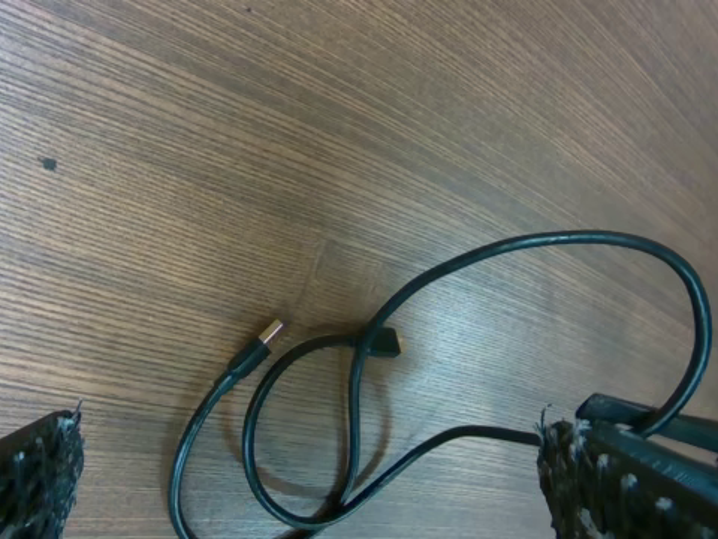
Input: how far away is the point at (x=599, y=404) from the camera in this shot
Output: about 22.6 centimeters
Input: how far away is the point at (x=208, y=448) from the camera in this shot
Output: about 22.3 centimeters
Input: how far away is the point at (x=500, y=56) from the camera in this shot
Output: about 27.3 centimeters
